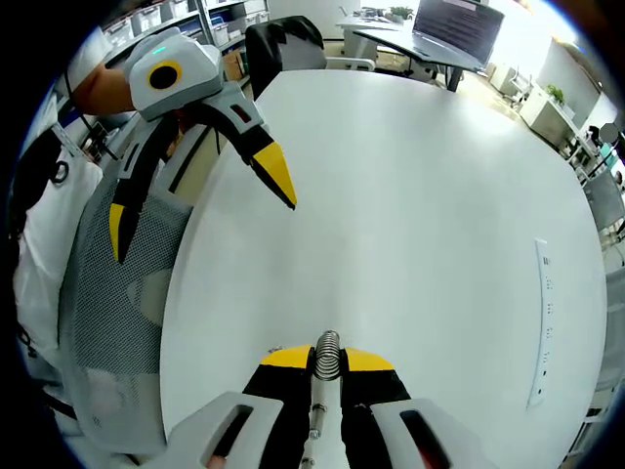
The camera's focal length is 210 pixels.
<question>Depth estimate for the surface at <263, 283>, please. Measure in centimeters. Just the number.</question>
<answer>21.8</answer>
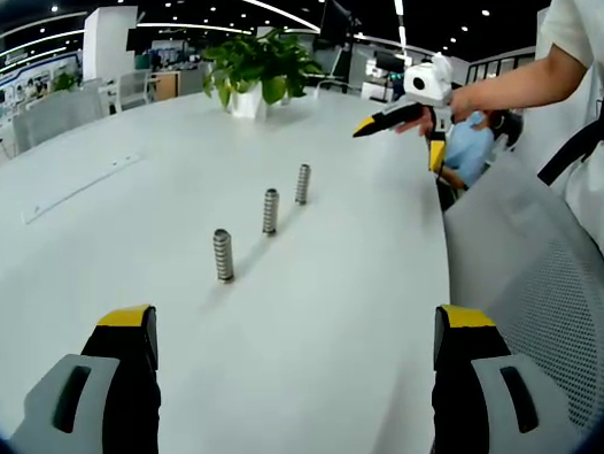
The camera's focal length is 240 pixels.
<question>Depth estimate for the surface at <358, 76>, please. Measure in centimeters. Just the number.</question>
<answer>490.5</answer>
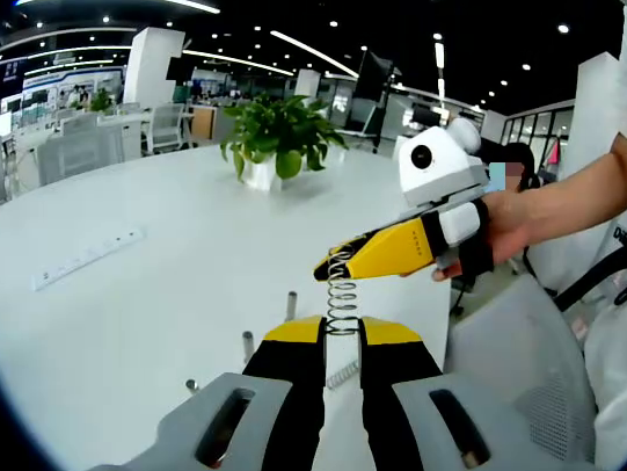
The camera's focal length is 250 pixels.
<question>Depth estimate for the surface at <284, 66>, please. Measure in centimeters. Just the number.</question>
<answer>527.4</answer>
